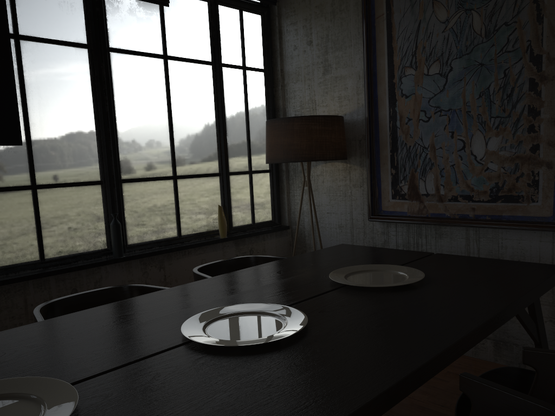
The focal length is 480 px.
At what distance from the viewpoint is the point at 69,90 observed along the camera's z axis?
358cm

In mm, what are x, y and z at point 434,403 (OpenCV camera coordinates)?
(1069, 1225, 3260)

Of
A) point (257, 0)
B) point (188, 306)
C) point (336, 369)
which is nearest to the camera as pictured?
point (336, 369)

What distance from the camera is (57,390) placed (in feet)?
4.84

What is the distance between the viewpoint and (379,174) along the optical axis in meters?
4.31

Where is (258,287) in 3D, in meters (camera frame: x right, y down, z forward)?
(-0.10, 0.35, 2.65)

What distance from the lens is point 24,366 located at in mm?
1718

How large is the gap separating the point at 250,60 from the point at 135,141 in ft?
5.17

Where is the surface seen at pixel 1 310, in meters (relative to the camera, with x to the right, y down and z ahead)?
(-1.86, 0.59, 3.23)

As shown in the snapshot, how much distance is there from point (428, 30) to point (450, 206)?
55.5 inches

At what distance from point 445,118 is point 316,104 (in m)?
1.39

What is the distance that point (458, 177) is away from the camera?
3.81 m

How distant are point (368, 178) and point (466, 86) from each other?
1108 mm

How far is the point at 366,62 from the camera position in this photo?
417 centimetres

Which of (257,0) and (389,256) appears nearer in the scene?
(389,256)

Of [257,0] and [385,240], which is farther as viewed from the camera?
[257,0]

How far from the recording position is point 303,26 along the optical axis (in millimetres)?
4771

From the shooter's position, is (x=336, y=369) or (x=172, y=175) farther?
(x=172, y=175)

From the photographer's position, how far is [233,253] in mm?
4674

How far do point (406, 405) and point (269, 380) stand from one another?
211 cm

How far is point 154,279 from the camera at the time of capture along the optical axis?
406 centimetres

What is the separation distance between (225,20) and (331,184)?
6.17ft

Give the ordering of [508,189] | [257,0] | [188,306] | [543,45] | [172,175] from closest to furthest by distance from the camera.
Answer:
1. [188,306]
2. [543,45]
3. [508,189]
4. [172,175]
5. [257,0]
